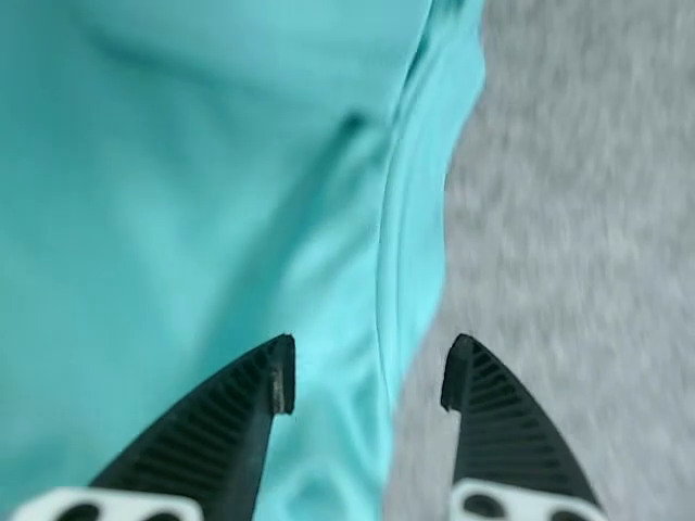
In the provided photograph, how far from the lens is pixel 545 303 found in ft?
0.644

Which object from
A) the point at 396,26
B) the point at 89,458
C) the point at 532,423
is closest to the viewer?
the point at 532,423

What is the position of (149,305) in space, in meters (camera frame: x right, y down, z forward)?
(-0.077, 0.021, 0.198)

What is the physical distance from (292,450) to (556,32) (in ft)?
0.605

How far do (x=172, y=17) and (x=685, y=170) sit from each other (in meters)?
0.195

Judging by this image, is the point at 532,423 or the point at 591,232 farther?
the point at 591,232

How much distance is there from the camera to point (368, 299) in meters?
0.189

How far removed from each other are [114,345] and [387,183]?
12.7 cm

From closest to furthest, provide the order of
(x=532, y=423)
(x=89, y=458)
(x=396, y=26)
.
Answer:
1. (x=532, y=423)
2. (x=396, y=26)
3. (x=89, y=458)

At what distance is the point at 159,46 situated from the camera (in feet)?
0.573

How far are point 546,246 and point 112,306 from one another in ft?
0.565

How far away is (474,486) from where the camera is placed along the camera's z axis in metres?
0.075

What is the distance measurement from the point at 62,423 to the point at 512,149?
0.692ft

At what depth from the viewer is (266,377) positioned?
0.363ft

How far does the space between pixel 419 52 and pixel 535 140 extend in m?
0.053

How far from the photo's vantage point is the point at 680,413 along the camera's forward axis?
20.7 cm

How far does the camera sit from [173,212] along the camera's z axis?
7.50 inches

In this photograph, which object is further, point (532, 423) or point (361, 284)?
point (361, 284)

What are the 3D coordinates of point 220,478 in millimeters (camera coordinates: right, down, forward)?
(-20, 38, 83)

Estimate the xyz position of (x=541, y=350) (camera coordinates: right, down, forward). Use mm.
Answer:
(81, 39, 201)

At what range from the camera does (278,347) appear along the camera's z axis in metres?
0.120

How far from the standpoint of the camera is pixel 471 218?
188 millimetres

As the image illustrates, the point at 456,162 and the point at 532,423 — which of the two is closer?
the point at 532,423
